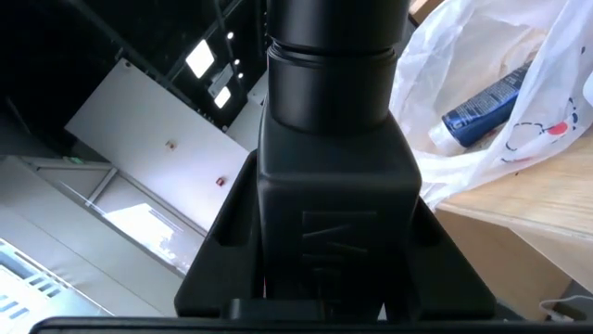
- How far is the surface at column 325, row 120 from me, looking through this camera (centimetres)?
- The depth is 7.1 cm.
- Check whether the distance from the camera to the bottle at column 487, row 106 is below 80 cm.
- Yes.
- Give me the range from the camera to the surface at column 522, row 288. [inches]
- Around 44.6 in.
